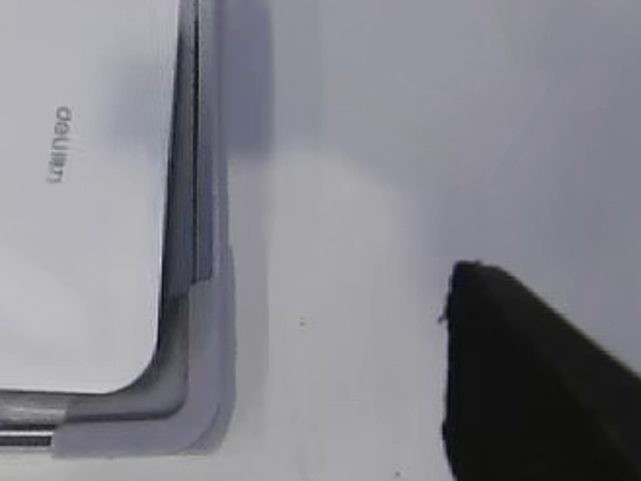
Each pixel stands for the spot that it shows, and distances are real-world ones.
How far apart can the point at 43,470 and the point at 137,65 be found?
12.4cm

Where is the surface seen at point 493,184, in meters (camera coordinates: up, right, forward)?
(0.019, 0.056, 0.319)

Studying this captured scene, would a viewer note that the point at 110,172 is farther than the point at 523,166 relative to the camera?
No

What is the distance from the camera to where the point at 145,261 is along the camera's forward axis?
265 millimetres

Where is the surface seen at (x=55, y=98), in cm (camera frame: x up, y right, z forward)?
(4.1, -7.8, 27.3)

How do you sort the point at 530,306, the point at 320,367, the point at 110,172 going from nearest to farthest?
the point at 530,306, the point at 110,172, the point at 320,367

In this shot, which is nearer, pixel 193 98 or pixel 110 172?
pixel 110 172

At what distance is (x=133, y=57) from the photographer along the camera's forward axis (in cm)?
27.9

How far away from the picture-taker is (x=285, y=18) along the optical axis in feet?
1.081

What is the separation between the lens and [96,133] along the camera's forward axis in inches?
10.65

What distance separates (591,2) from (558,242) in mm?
87

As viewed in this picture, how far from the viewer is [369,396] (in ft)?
0.987

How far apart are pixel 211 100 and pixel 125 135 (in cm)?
4.6

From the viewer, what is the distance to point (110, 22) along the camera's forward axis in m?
0.283

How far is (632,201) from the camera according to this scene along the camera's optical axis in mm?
321

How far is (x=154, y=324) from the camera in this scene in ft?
0.862

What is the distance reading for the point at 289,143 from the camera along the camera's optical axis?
0.319 meters

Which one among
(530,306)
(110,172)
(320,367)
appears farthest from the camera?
(320,367)

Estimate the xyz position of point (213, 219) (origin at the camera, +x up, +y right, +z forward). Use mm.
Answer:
(6, -33, 299)

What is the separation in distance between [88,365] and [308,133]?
0.109 meters

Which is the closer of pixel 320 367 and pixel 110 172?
pixel 110 172

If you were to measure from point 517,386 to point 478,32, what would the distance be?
0.249 m

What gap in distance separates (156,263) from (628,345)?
5.78 inches
